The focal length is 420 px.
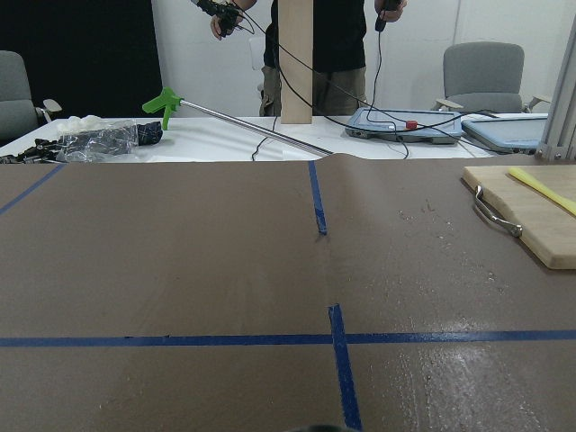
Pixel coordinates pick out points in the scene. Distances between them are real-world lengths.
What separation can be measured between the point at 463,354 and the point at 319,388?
0.373 ft

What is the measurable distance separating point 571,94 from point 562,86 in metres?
0.018

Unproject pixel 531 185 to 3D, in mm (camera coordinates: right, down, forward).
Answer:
(307, -41, 528)

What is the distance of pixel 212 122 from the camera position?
4.167 ft

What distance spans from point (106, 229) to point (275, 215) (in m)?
0.198

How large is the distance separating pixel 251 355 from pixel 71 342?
0.471ft

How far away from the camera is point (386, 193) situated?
0.559 metres

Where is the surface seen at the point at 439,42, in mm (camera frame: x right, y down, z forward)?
(866, -1007, 2396)

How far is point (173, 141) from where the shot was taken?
3.654ft

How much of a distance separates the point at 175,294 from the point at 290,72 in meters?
0.944

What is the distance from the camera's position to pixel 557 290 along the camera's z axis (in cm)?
37.5

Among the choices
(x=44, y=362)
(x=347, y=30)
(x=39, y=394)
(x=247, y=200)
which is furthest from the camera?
(x=347, y=30)

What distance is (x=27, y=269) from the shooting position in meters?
0.416

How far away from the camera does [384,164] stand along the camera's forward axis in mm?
656

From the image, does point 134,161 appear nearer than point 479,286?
No

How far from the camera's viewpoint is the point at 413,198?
0.547m

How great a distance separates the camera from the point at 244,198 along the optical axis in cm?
55.4

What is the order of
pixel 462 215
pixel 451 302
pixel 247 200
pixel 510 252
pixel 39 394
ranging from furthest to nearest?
1. pixel 247 200
2. pixel 462 215
3. pixel 510 252
4. pixel 451 302
5. pixel 39 394

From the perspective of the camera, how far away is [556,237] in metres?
0.422

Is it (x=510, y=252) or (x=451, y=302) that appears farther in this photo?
(x=510, y=252)

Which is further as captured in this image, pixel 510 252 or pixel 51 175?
pixel 51 175

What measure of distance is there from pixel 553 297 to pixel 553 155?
36.9cm

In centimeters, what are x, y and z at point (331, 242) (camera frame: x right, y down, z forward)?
(4.7, 2.6, 45.3)
